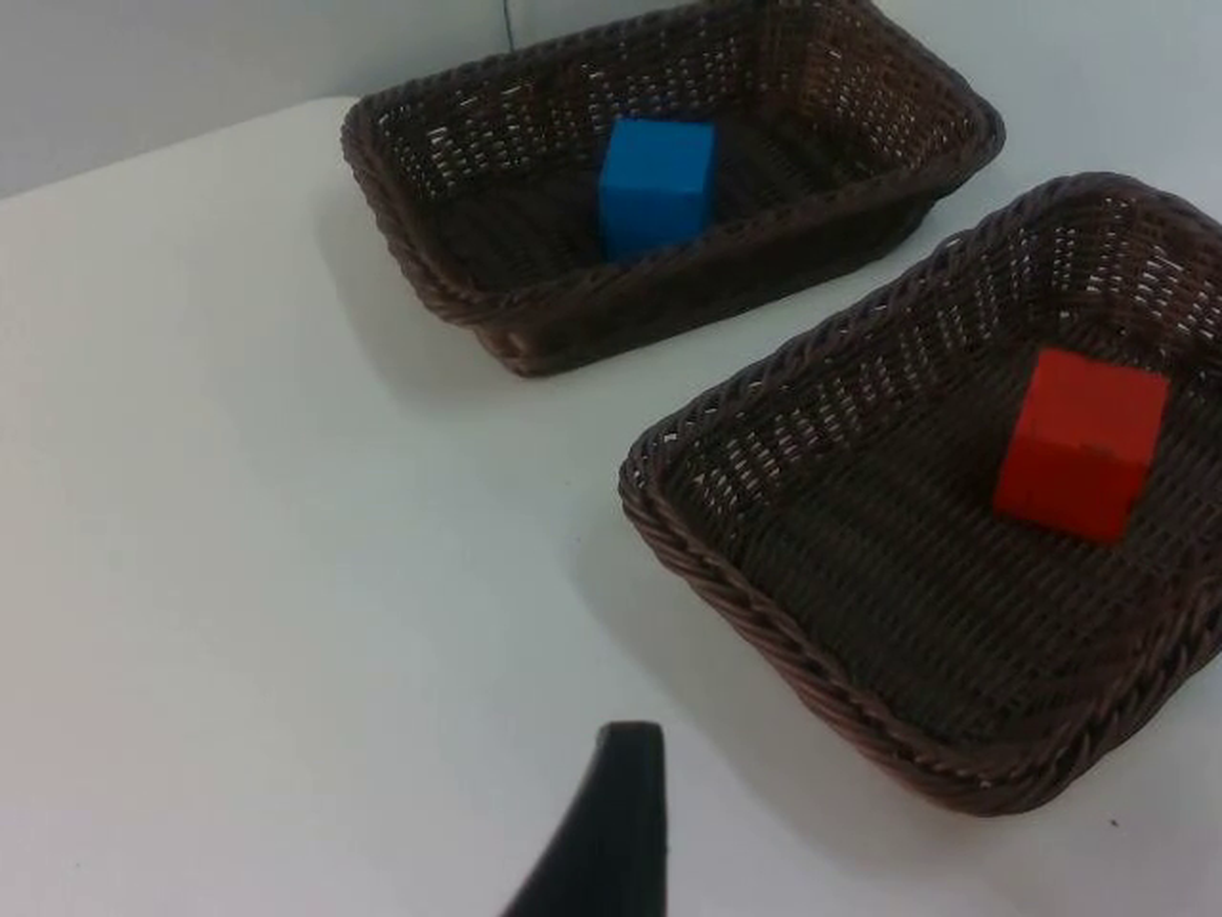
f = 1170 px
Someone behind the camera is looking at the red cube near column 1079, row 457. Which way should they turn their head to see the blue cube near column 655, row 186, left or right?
left
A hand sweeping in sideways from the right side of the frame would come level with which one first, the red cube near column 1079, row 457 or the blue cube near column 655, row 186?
the red cube
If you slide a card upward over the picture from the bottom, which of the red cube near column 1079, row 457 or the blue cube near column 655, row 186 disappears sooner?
the red cube
